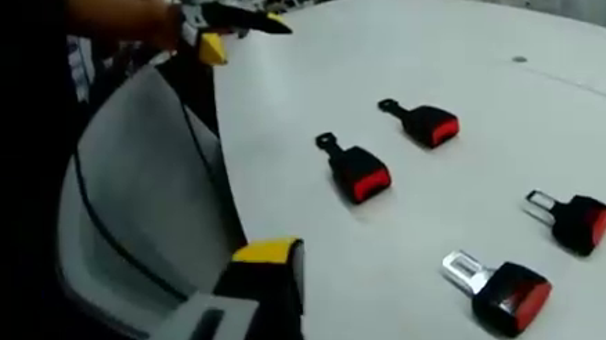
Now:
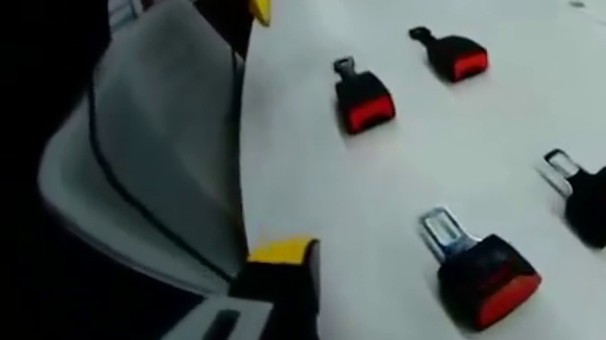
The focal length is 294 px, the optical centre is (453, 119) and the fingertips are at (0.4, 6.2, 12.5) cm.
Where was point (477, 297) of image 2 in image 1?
[510, 311]
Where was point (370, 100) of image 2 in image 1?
[368, 173]
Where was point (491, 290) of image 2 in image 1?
[518, 303]
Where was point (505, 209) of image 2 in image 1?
[506, 242]
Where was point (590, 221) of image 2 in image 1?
[574, 238]
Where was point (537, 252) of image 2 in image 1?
[540, 269]
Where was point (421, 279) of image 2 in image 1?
[454, 309]
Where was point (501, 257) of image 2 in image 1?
[520, 277]
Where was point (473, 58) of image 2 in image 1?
[447, 125]
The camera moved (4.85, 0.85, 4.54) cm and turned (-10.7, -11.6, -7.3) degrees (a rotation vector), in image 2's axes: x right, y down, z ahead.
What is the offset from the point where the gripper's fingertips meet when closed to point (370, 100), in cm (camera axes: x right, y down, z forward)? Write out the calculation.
Same point in image 1: (368, 173)
Lens distortion: small
With the camera's turn undone = (368, 173) rotated by (10.7, 11.6, 7.3) degrees = (428, 110)
Shift in x = 428 - 370 = 58 px
Pixels from centre = 428 - 453 = -25 px
Depth = (focal length · move right - pixels from centre · move ahead) / shift = (294 · 4.85 - (-25) · 4.54) / 58 = (1425.9 - (-113.5)) / 58 = 1539.4 / 58 = 26.5 cm
Right of the camera ≈ -7.8 cm
Down from the camera ≈ -1.8 cm
From the fingertips = (right, down, depth) - fingertips = (-7.8, -1.8, 26.5) - (0.4, 6.2, 12.5) = (-8.2, -8.0, 14.0) cm
Between the fingers? no
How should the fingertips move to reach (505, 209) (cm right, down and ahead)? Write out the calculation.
Same point in image 1: (506, 242)
Lens distortion: small
With the camera's turn undone = (506, 242) rotated by (10.7, 11.6, 7.3) degrees = (552, 195)
Shift in x = 552 - 505 = 47 px
Pixels from centre = 552 - 453 = 99 px
Depth = (focal length · move right - pixels from centre · move ahead) / shift = (294 · 4.85 - 99 · 4.54) / 47 = (1425.9 - 449.46) / 47 = 976.44 / 47 = 20.8 cm
Right of the camera ≈ 3.9 cm
Down from the camera ≈ 6.7 cm
From the fingertips = (right, down, depth) - fingertips = (3.9, 6.7, 20.8) - (0.4, 6.2, 12.5) = (3.5, 0.5, 8.3) cm
Between the fingers? no
